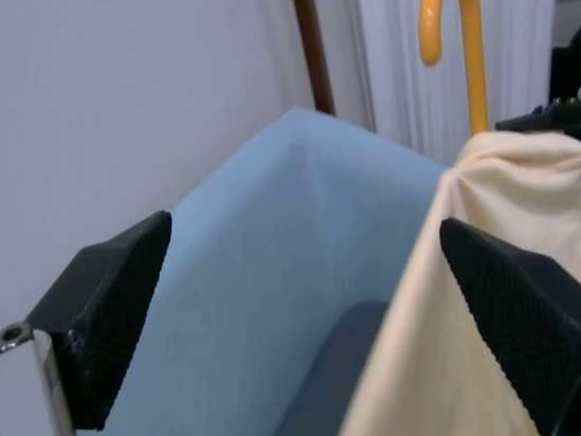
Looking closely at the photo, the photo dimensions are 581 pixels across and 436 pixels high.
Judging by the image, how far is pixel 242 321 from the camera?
24.80 inches

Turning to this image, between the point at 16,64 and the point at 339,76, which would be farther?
the point at 339,76

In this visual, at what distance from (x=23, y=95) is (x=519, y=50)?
3.534ft

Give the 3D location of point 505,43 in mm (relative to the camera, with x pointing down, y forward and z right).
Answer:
(-340, 920, 560)

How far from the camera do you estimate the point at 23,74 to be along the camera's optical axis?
45.2cm

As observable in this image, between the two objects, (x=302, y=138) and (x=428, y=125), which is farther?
(x=428, y=125)

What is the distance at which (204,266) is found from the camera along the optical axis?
57.2cm

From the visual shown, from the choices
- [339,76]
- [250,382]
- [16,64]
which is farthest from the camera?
[339,76]

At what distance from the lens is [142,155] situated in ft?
1.984

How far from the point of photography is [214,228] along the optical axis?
594 millimetres

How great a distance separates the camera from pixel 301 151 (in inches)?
28.70

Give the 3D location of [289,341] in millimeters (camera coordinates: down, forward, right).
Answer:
(198, 727, -4)

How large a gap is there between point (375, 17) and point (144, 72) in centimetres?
72.7

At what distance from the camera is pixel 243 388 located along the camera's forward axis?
63.8 cm

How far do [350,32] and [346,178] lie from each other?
51.4 centimetres

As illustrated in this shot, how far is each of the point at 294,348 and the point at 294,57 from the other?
0.548 m

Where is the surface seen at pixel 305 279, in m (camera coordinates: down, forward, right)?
(0.103, 0.756, 0.031)

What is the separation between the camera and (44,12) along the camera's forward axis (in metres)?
0.465

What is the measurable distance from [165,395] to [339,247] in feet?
1.473

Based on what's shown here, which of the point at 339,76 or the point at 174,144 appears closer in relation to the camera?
the point at 174,144

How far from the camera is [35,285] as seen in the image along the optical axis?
48.1 cm

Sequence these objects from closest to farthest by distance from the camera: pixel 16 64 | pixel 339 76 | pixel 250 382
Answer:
pixel 16 64 < pixel 250 382 < pixel 339 76

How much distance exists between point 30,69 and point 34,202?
13.9 centimetres
